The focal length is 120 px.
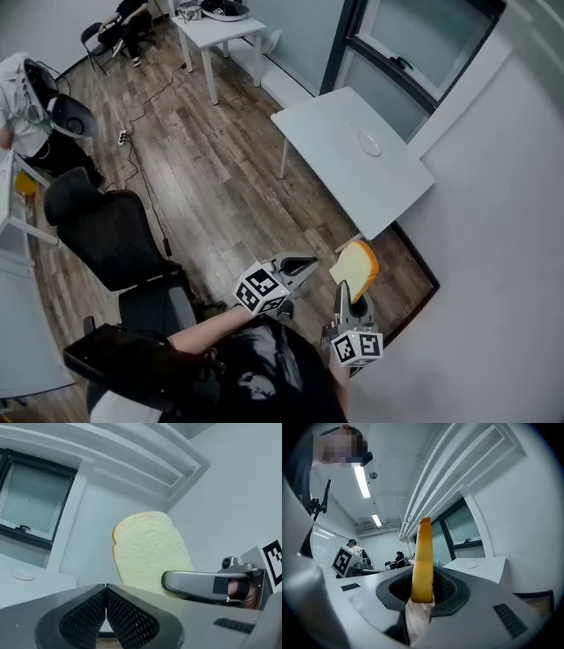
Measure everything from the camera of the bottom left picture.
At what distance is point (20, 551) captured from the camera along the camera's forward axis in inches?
34.92

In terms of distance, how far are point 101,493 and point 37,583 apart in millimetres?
868

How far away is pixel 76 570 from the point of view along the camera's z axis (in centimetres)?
93.6

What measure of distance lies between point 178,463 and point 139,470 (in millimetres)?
389

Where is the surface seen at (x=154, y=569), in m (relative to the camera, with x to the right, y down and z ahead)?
(0.017, 0.042, 0.156)

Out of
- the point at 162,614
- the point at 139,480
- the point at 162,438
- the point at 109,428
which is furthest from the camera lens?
the point at 139,480

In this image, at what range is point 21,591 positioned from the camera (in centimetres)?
41.3

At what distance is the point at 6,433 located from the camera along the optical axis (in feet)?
1.38

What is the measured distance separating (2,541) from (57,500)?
79.7cm

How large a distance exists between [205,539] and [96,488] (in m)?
0.97

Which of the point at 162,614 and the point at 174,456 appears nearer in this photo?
the point at 162,614

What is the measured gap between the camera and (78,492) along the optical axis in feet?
2.84

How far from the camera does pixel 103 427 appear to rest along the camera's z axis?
27.62 inches

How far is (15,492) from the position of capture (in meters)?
0.78

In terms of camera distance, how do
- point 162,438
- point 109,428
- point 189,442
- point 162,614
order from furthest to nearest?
1. point 162,438
2. point 189,442
3. point 109,428
4. point 162,614

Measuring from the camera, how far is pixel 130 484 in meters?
1.14

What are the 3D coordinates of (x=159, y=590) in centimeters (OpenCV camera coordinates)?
(2.4, 6.6, 14.9)

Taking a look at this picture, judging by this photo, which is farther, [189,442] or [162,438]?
[162,438]

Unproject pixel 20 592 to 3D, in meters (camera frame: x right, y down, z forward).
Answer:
(-0.575, 0.319, 0.396)

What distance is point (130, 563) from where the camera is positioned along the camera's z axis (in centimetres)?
15.3

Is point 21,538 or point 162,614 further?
point 21,538

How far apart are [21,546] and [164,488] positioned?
67.30 inches

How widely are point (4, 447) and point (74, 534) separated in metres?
1.32
